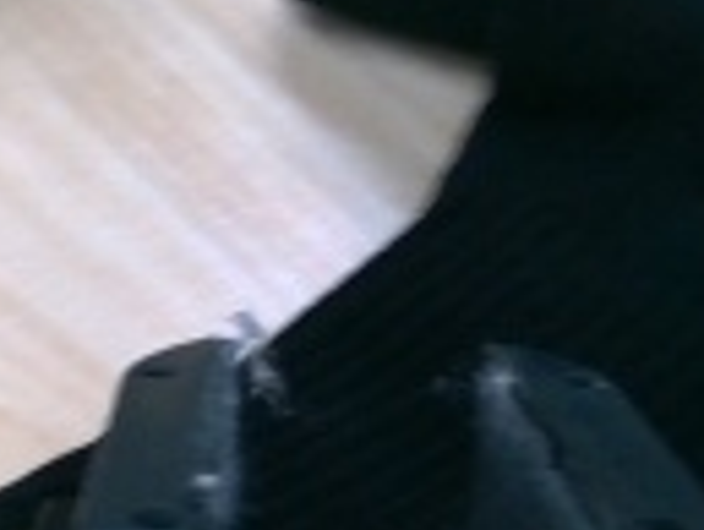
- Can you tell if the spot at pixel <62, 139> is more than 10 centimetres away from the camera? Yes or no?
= yes
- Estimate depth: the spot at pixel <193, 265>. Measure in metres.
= 0.170
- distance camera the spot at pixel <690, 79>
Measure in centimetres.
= 17.2
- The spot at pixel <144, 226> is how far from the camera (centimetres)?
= 17.4
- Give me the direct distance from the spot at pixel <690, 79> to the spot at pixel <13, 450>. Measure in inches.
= 4.1
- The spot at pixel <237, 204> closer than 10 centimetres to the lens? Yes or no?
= no
